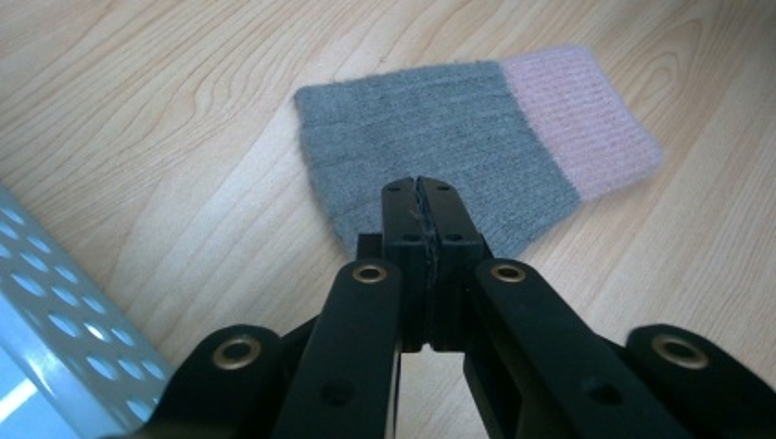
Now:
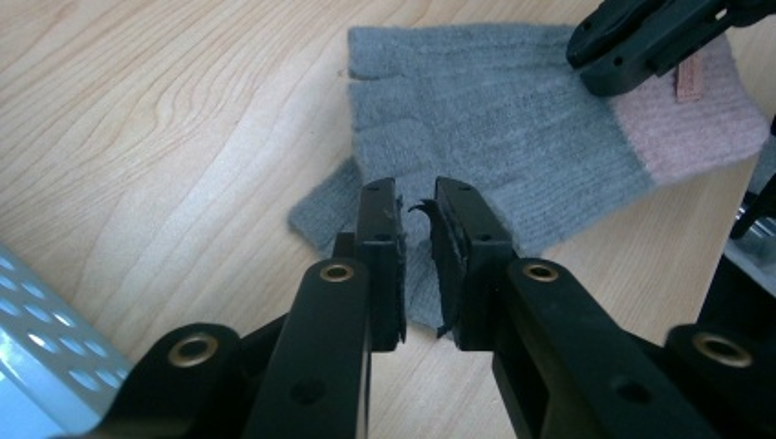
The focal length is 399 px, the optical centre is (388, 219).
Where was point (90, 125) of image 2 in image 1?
[131, 112]
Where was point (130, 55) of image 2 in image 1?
[173, 44]
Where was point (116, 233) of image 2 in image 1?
[151, 220]
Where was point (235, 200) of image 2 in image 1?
[271, 189]
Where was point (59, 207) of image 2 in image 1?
[98, 193]
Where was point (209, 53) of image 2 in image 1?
[249, 41]
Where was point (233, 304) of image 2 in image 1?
[265, 298]
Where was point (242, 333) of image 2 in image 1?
[274, 329]
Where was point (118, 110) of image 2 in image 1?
[158, 98]
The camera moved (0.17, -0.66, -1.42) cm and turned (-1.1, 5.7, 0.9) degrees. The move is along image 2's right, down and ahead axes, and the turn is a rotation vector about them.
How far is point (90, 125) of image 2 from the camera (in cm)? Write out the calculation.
Match in image 1: (131, 112)
Lens distortion: small
With the camera's turn undone = (131, 112) rotated by (1.1, -5.7, -0.9) degrees = (67, 100)
Disparity in y = 100 − 125 = -25 px
Pixels from centre = 100 − 219 = -119 px
Depth = (focal length × move down − pixels from centre × move ahead) / disparity = (399 × (-0.66) − (-119) × (-1.42)) / (-25) = (-263.34 − 168.98) / (-25) = -432.32 / (-25) = 17.3 cm
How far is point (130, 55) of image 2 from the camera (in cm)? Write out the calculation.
Match in image 1: (173, 44)
Lens distortion: small
With the camera's turn undone = (173, 44) rotated by (1.1, -5.7, -0.9) degrees = (113, 27)
Disparity in y = 27 − 55 = -28 px
Pixels from centre = 27 − 219 = -192 px
Depth = (focal length × move down − pixels from centre × move ahead) / disparity = (399 × (-0.66) − (-192) × (-1.42)) / (-28) = (-263.34 − 272.64) / (-28) = -535.98 / (-28) = 19.1 cm
